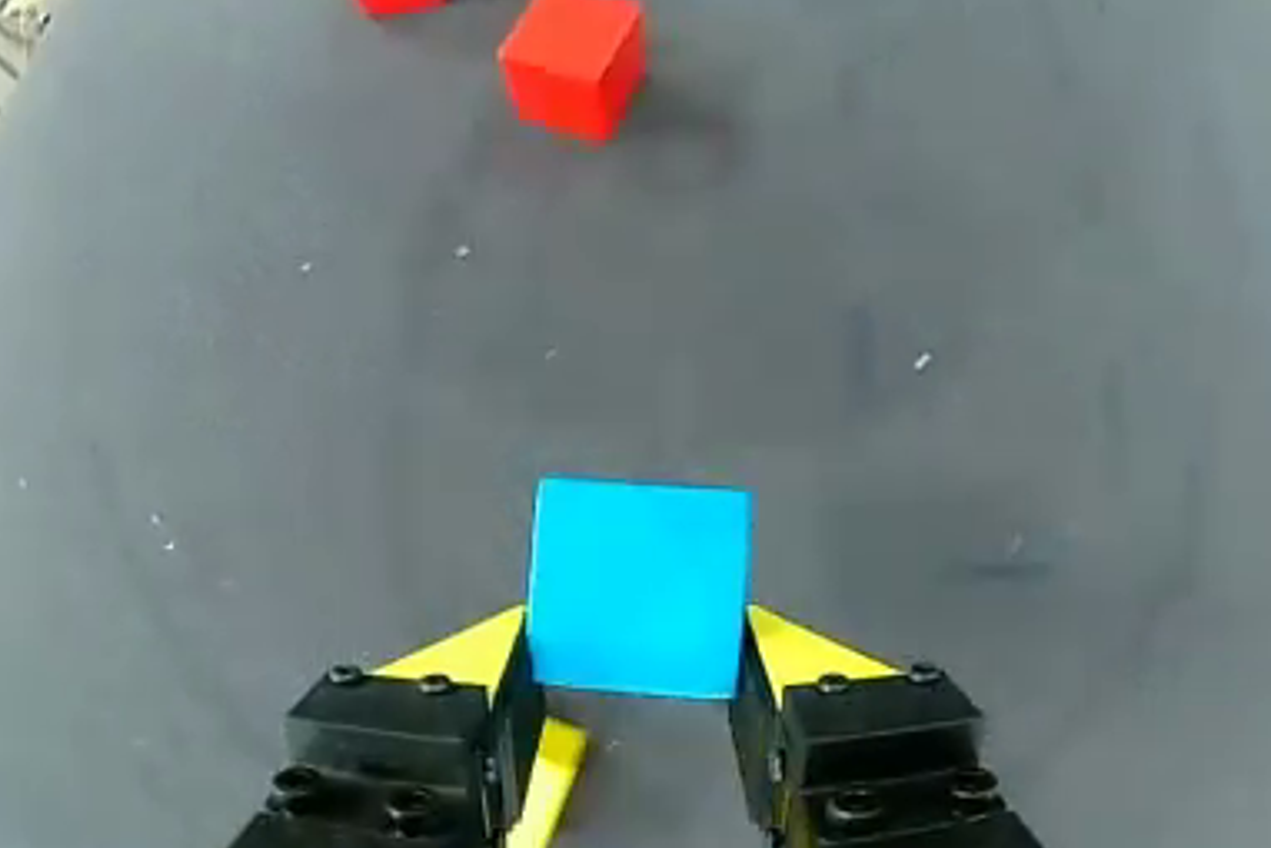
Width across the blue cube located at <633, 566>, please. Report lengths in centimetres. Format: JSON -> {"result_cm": 2.8}
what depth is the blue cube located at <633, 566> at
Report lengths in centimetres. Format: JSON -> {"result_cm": 8.8}
